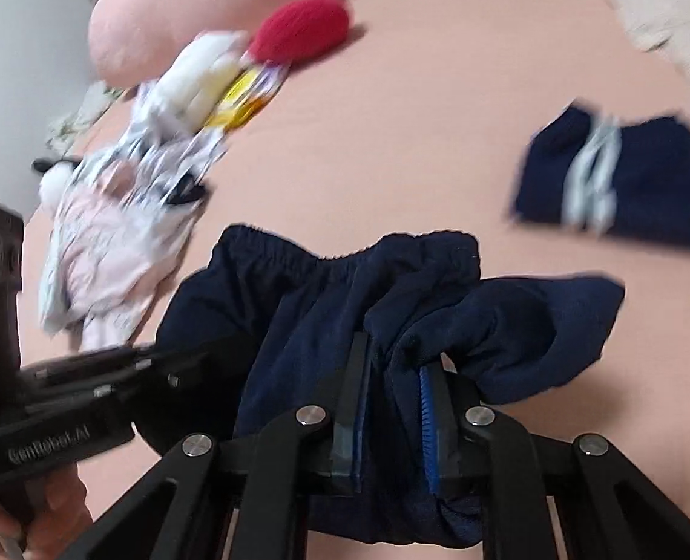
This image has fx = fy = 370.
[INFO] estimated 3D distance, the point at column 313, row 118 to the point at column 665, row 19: 54.0 centimeters
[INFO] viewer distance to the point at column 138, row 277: 35.8 centimeters
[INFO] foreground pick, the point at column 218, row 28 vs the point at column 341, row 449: The point at column 341, row 449
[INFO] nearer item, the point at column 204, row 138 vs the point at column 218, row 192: The point at column 218, row 192
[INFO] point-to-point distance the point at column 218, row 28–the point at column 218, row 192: 54.8 centimeters
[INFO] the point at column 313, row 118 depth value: 44.6 centimeters
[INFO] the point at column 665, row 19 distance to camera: 26.8 centimeters
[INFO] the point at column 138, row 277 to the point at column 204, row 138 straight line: 25.7 centimeters
